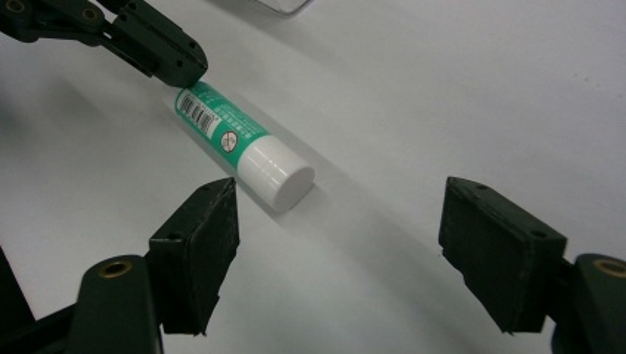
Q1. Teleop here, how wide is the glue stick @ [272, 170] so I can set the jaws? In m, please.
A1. Close to 0.023 m.

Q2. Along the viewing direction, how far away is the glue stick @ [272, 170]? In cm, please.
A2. Estimated at 13.9 cm.

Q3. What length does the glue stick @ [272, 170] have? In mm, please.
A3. close to 79 mm

